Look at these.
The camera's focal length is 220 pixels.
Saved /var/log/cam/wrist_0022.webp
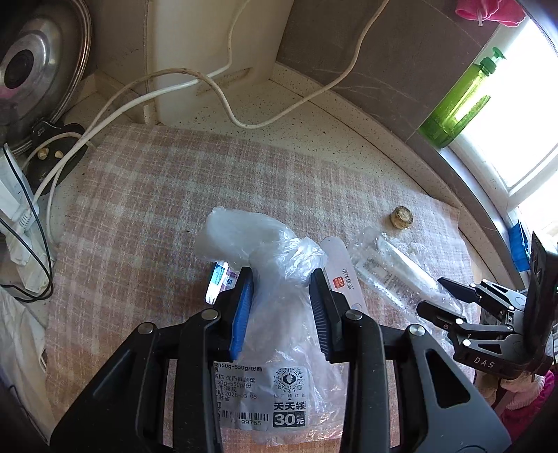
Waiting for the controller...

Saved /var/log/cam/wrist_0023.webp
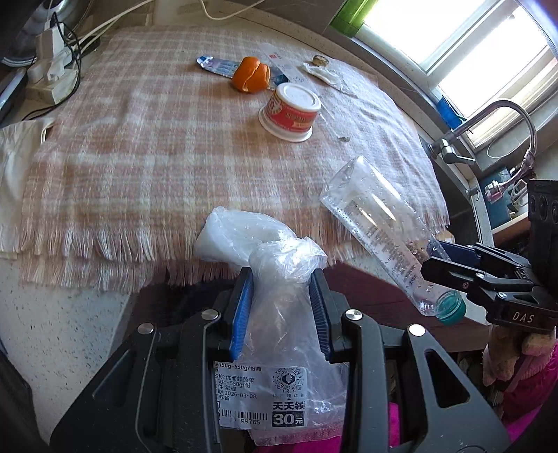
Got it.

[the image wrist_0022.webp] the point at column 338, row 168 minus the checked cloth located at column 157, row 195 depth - 10 centimetres
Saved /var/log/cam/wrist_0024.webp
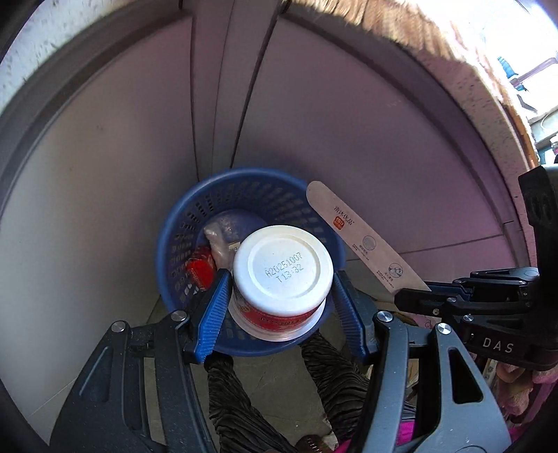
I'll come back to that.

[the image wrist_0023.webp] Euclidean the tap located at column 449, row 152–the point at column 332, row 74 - 35 centimetres
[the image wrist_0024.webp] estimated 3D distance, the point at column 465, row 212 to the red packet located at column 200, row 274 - 40 centimetres
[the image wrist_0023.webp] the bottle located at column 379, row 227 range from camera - 16 centimetres
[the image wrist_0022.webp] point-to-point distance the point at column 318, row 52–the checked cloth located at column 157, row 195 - 38 centimetres
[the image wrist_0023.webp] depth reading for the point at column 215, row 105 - 22 centimetres
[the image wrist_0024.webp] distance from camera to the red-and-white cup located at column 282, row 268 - 10 centimetres
